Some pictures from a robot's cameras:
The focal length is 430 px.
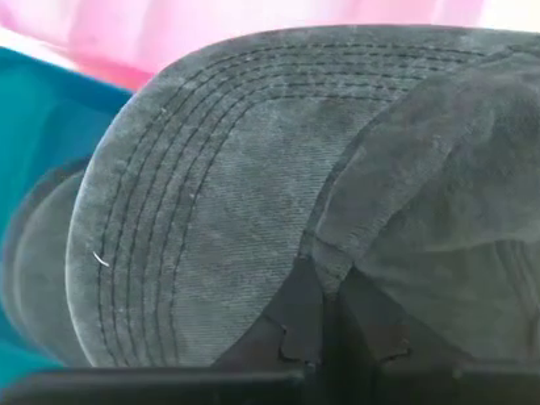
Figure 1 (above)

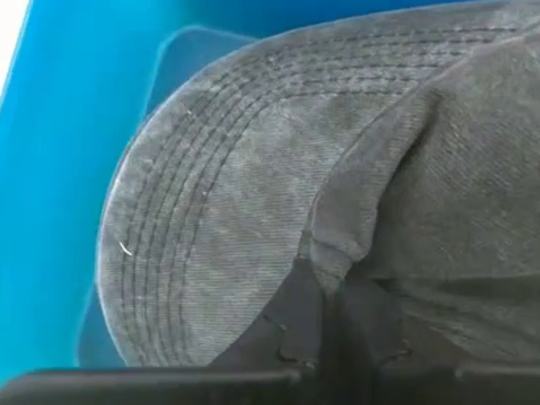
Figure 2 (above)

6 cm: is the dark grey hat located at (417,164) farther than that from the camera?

yes

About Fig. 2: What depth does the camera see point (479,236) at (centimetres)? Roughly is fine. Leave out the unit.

10

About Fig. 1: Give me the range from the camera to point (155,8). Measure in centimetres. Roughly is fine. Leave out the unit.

30

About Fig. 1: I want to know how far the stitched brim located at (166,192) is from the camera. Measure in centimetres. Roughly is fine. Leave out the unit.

12

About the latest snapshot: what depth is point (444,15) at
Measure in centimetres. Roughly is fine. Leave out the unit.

11

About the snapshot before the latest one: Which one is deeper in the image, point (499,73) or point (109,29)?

point (109,29)

